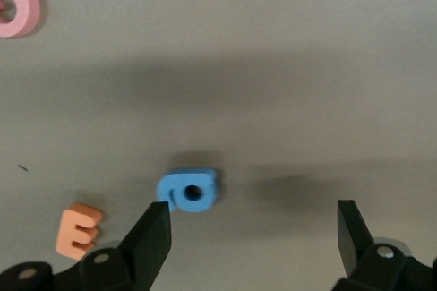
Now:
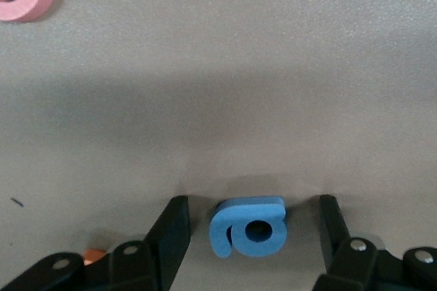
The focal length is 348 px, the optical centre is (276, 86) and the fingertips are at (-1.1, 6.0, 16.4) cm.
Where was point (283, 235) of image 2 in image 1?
[211, 196]
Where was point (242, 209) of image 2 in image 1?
[180, 177]
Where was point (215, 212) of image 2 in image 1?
[161, 178]
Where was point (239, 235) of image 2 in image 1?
[179, 196]
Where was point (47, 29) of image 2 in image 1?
[37, 41]
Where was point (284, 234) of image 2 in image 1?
[212, 195]
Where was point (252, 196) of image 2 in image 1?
[191, 167]
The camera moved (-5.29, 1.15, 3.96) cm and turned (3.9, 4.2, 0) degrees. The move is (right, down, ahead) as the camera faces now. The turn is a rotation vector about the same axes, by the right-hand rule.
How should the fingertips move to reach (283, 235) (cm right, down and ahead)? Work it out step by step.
Same point in image 1: (211, 196)
Lens distortion: small
Without the rotation = (211, 196) rotated by (-3.9, -4.2, 0) degrees = (182, 225)
Parallax in x = 182 - 283 = -101 px
Pixels from centre = 182 - 276 = -94 px
Depth = (focal length · move right - pixels from centre · move ahead) / parallax = (348 · (-5.29) - (-94) · 3.96) / (-101) = (-1840.92 - (-372.24)) / (-101) = -1468.68 / (-101) = 14.5 cm
Right of the camera = (x - centre x) · depth / focal length = (283 - 276) · 14.5 / 348 = 0.3 cm
Down from the camera = (y - centre y) · depth / focal length = (235 - 86) · 14.5 / 348 = 6.2 cm
From the fingertips = (right, down, depth) - fingertips = (0.3, 6.2, 14.5) - (-1.1, 6.0, 16.4) = (1.4, 0.2, -1.9) cm
Between the fingers? yes
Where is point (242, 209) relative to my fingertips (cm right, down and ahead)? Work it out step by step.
Same point in image 1: (180, 177)
Lens distortion: small
Without the rotation = (180, 177) rotated by (-3.9, -4.2, 0) degrees = (150, 205)
Parallax in x = 150 - 242 = -92 px
Pixels from centre = 150 - 276 = -126 px
Depth = (focal length · move right - pixels from centre · move ahead) / parallax = (348 · (-5.29) - (-126) · 3.96) / (-92) = (-1840.92 - (-498.96)) / (-92) = -1341.96 / (-92) = 14.6 cm
Right of the camera = (x - centre x) · depth / focal length = (242 - 276) · 14.6 / 348 = -1.4 cm
Down from the camera = (y - centre y) · depth / focal length = (209 - 86) · 14.6 / 348 = 5.2 cm
From the fingertips = (right, down, depth) - fingertips = (-1.4, 5.2, 14.6) - (-1.1, 6.0, 16.4) = (-0.3, -0.8, -1.8) cm
Between the fingers? yes
